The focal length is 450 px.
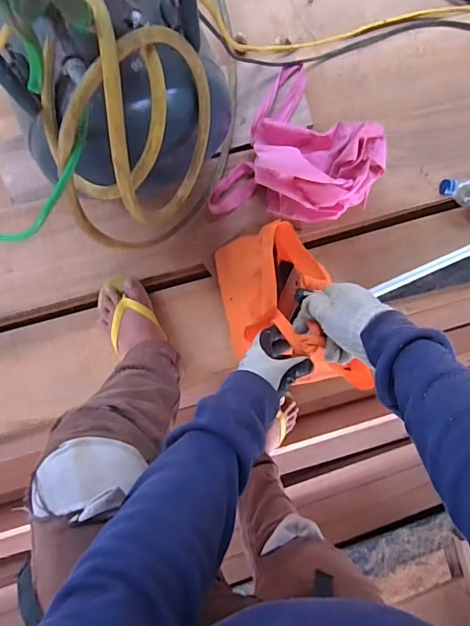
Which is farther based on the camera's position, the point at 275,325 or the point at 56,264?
the point at 56,264

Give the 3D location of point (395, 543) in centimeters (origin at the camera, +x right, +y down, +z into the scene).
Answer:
(44.3, 63.5, 123.1)

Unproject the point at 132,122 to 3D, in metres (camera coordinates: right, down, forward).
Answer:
(-0.138, -0.259, 0.621)

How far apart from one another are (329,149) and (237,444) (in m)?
0.585

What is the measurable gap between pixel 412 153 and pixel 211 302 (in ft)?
1.709

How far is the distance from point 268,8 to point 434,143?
1.459 ft

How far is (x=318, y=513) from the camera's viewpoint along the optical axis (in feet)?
4.052

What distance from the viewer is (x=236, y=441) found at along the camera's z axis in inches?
18.31

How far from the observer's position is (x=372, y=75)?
93.3 cm

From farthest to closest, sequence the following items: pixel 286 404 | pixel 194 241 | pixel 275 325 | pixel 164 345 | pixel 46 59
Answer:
pixel 286 404
pixel 194 241
pixel 164 345
pixel 275 325
pixel 46 59

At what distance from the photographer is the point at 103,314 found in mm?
868

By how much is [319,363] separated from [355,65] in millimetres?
625

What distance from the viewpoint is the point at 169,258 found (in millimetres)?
902

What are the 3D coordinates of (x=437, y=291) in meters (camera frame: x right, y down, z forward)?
(0.430, -0.046, 0.939)

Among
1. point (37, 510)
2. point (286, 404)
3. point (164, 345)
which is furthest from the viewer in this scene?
point (286, 404)

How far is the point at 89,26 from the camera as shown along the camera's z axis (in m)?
0.414

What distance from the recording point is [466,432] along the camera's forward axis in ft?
1.184

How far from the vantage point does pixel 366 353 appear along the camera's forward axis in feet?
1.577

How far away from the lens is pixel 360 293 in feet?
1.719

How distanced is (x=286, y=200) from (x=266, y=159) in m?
0.109

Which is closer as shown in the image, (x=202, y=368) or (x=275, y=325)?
(x=275, y=325)

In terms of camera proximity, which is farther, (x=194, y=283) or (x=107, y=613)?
(x=194, y=283)

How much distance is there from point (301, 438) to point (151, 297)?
59.2 centimetres
